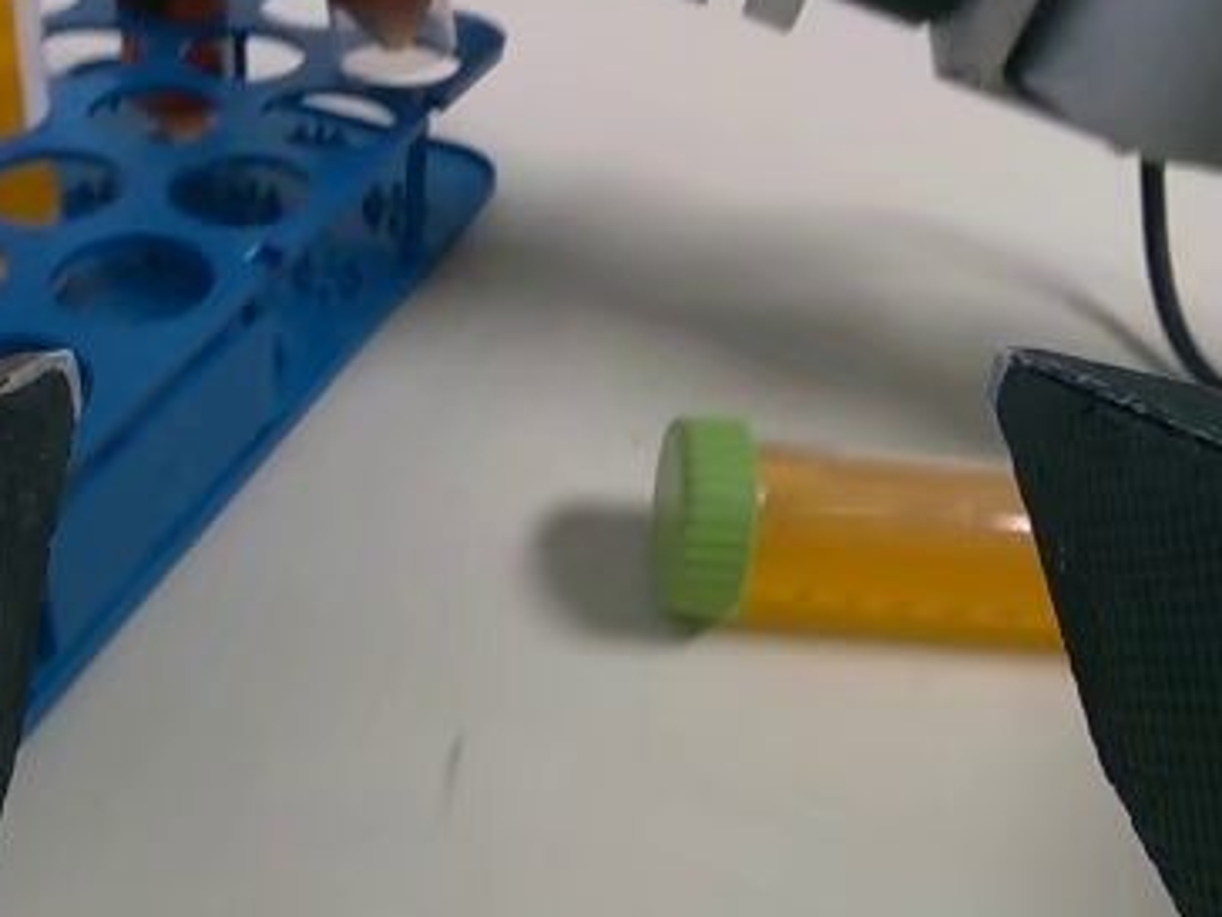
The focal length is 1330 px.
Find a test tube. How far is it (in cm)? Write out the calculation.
Location: (777, 539)
Opposite edges: (850, 634), (868, 457)
Size in the image = √((868 - 850)² + (634 - 457)²) = 178 px
True size ≈ 3.0 cm
Depth = focal length × true size / size in the image = 1330 × 3.0 / 178 = 22.4 cm
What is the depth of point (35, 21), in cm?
26.4
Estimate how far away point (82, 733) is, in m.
0.204
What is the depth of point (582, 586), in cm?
23.3
